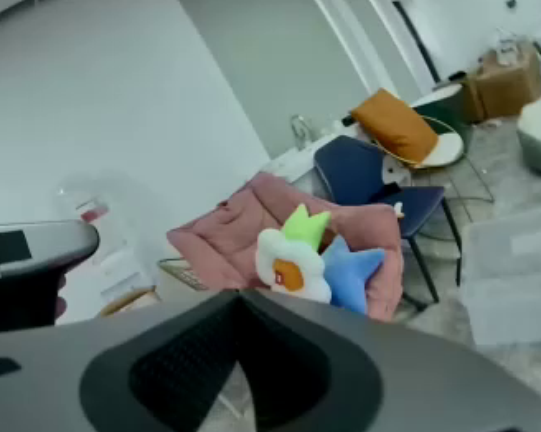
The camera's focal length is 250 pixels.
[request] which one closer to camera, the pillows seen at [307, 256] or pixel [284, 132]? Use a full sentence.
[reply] Of the pillows seen at [307, 256] and pixel [284, 132], the one in front from the camera's view is the pillows seen at [307, 256].
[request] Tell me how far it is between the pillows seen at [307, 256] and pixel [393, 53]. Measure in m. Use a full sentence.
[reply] The distance from the pillows seen at [307, 256] to pixel [393, 53] is 3.01 m.
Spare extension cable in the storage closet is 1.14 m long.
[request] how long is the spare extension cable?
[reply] The spare extension cable is 1.14 m long.
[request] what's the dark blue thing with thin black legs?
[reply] a chair
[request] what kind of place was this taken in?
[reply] indoors, a cluttered room with pale walls
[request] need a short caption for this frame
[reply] Tilted gripper view of a cluttered room
